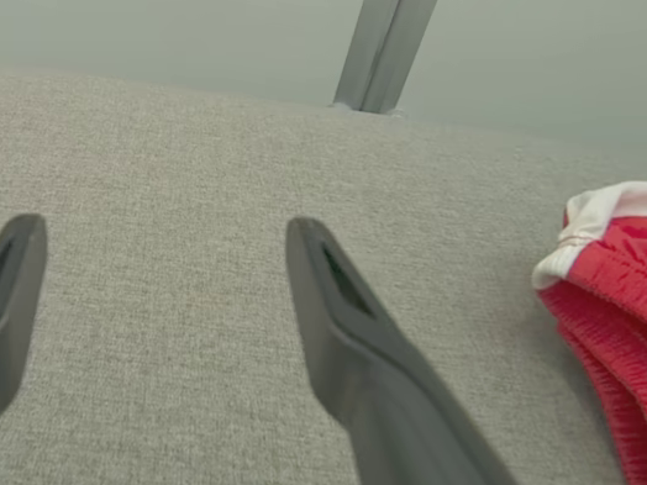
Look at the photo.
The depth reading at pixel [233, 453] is 18.9 cm.
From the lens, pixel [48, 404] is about 18.0 cm away.
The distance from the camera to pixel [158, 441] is 18.4 cm.
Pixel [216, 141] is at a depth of 33.6 cm.
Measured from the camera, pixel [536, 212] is 35.5 cm away.
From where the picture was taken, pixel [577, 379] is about 25.7 cm away.
